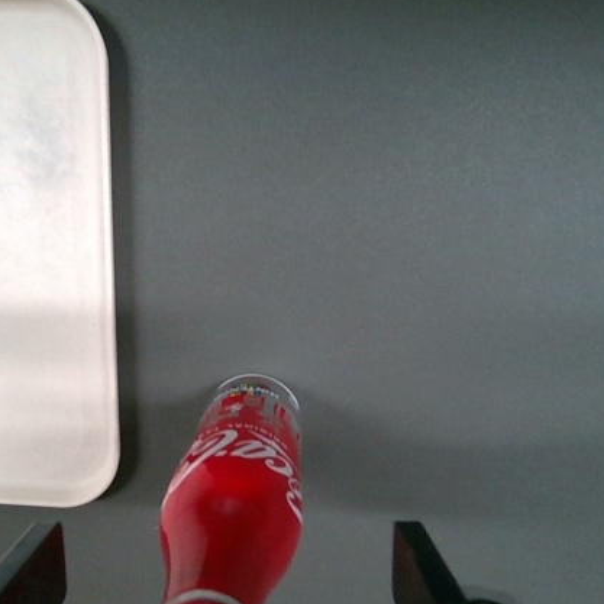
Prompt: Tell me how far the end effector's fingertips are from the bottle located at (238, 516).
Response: approx. 1.9 centimetres

